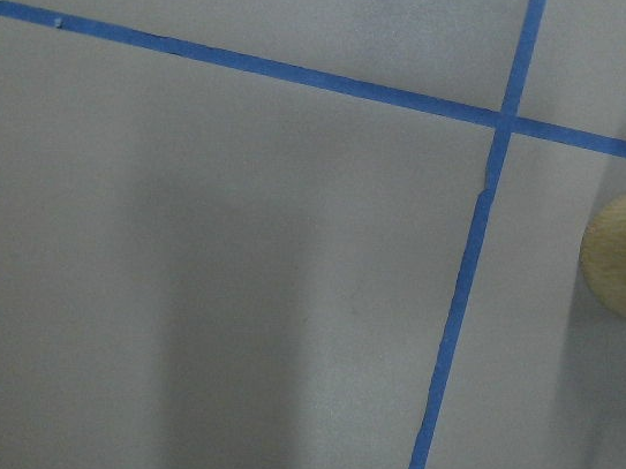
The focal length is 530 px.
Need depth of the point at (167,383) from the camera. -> Maybe 0.354 m.
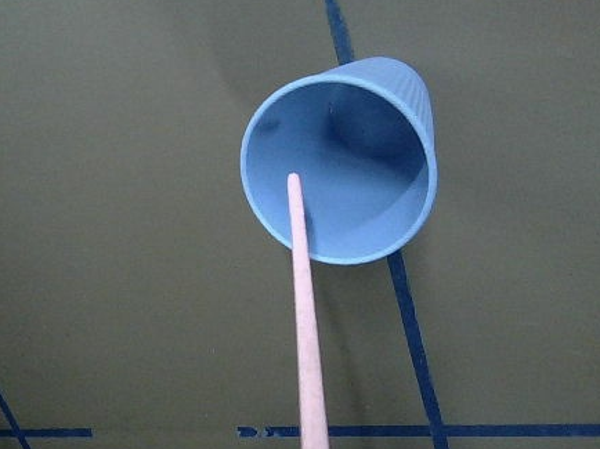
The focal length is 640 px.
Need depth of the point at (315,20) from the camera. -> Maybe 0.351 m.
